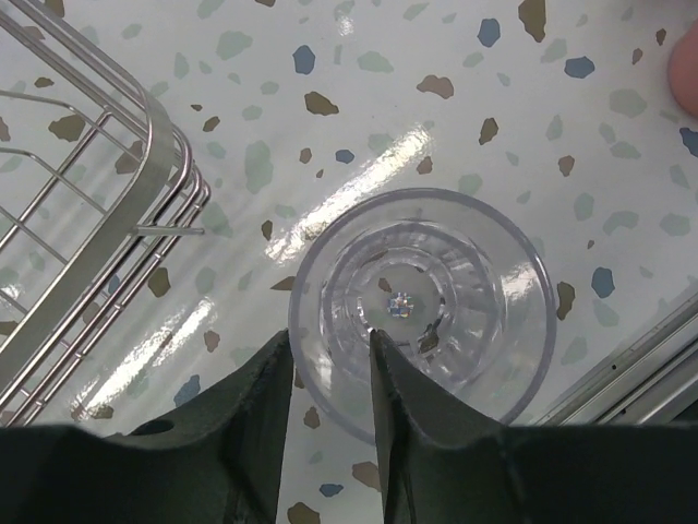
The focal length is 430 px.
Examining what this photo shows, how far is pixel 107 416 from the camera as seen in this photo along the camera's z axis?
8.72 inches

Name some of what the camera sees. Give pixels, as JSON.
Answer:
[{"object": "clear glass cup", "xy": [469, 296]}]

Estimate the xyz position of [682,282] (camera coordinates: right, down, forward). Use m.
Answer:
(0.170, 0.009, 0.218)

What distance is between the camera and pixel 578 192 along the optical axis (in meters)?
0.22

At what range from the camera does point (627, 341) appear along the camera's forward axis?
21.8 cm

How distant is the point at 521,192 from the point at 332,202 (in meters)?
0.10

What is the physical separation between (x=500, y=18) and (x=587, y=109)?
0.07 meters

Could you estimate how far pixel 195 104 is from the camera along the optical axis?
227 mm

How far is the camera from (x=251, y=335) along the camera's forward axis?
22.2 centimetres

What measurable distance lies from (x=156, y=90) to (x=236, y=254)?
0.10 meters

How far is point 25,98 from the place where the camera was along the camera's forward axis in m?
0.23

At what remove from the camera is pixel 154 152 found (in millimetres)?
114

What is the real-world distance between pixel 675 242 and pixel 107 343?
303 mm

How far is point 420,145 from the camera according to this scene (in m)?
0.22

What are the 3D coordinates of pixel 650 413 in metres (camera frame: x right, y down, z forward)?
(0.147, 0.074, 0.210)
